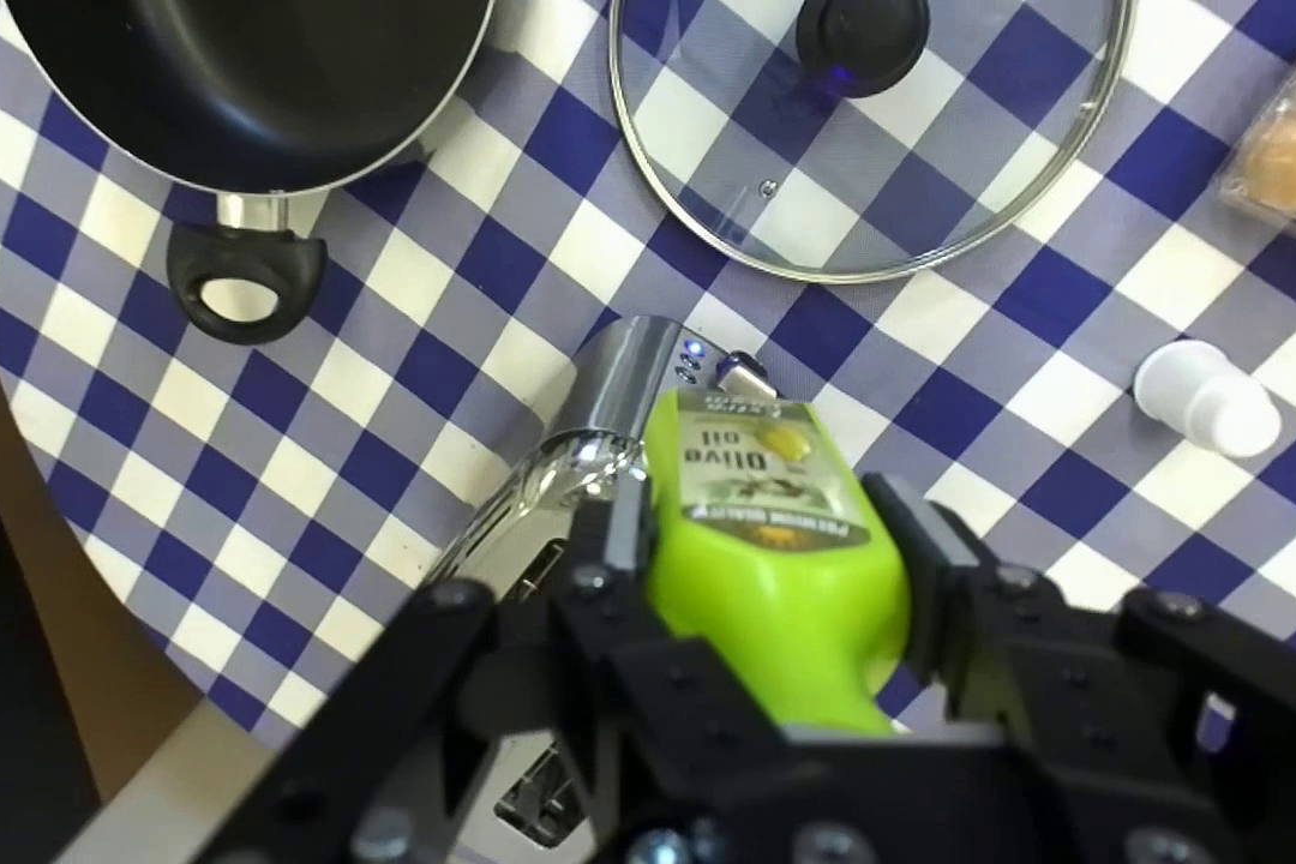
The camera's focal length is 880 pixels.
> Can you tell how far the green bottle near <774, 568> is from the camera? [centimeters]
Estimated at 13.4 centimeters.
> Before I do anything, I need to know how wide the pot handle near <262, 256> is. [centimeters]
7.0 centimeters or so.
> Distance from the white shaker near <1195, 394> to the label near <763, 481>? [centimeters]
Around 38.2 centimeters.
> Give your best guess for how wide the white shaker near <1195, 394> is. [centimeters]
4.1 centimeters or so.
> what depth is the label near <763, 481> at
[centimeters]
That's 15.8 centimeters.
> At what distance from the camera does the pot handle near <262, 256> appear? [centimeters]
42.7 centimeters, roughly.
